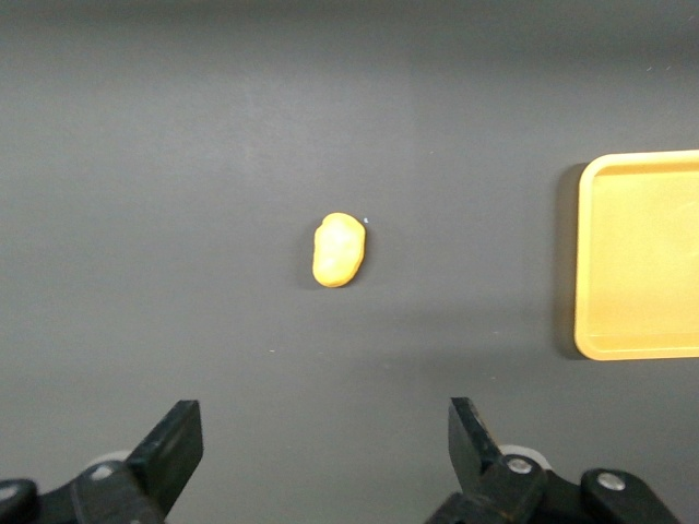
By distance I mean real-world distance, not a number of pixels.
### Distance, the spot at pixel (201,68) to the spot at pixel (530,175)?
Roughly 45 cm.

### dist the spot at pixel (378,251) to the spot at pixel (118,96)?
Estimated: 39 cm.

### Can you tell how far the spot at pixel (580,114) is from the camera?
I'd say 54 cm.

### Is the gap between the camera and the spot at pixel (378,251) smaller than 40 cm?
No

### How far is the spot at pixel (196,214) from where the picture was taken?
I'd estimate 56 cm.

### Give me the depth of the spot at pixel (151,75).
54 cm or so.

### What depth would a depth sensor at the camera report for the spot at pixel (530,175)?
The camera is 55 cm from the spot at pixel (530,175).

### How far from the spot at pixel (151,75) is the spot at pixel (196,214)?
Estimated: 18 cm.

